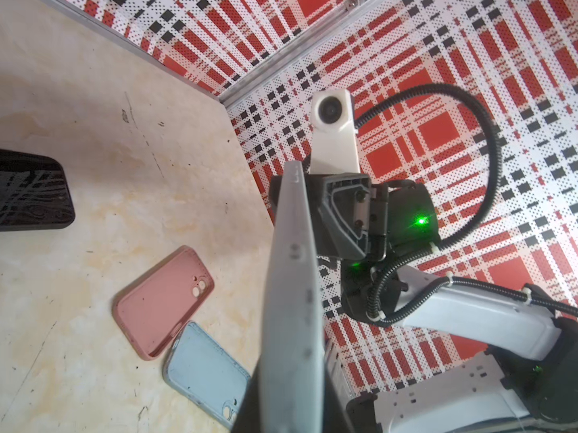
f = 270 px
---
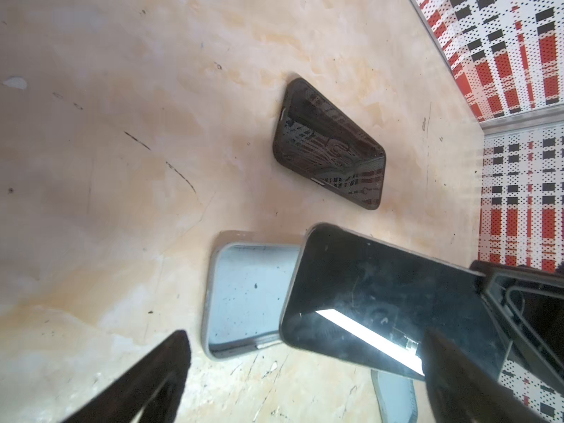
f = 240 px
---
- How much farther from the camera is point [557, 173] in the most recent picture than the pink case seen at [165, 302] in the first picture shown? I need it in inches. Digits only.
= 6.4
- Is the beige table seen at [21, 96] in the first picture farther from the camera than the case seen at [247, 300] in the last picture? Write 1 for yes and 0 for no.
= 1
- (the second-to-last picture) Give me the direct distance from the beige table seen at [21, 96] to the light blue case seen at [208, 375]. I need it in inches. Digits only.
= 14.6
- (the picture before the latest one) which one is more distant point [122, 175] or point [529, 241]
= point [529, 241]
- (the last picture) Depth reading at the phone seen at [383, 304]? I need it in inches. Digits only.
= 5.2
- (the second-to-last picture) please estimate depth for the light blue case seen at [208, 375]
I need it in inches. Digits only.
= 14.3
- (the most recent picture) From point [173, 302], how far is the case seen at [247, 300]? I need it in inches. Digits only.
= 2.1
